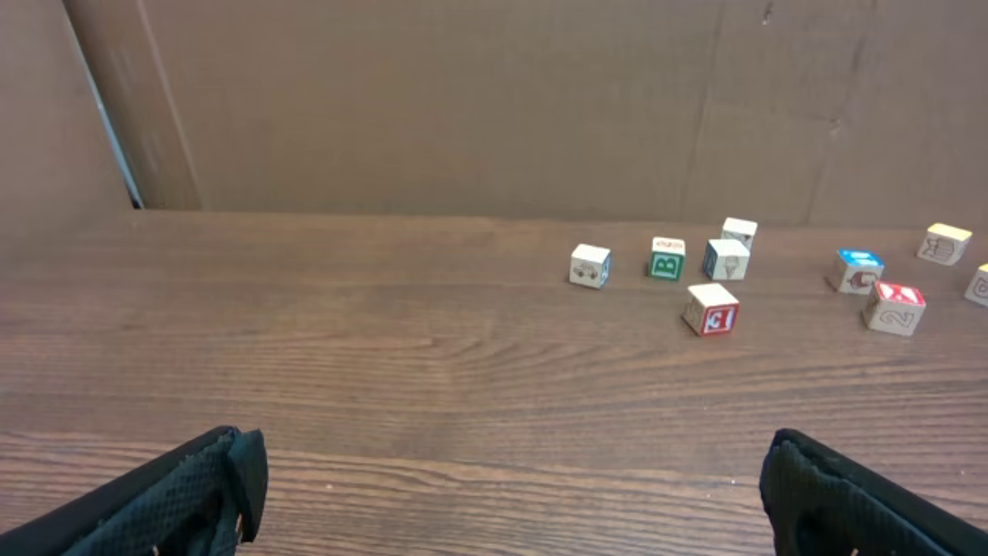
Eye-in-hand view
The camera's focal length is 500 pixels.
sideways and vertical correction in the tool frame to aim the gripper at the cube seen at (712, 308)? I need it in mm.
Right: 171 millimeters, then down: 122 millimeters.

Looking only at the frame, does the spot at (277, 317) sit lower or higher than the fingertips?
Higher.

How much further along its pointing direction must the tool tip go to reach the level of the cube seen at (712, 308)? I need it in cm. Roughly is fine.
Approx. 27 centimeters.

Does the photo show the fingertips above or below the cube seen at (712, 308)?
Below.

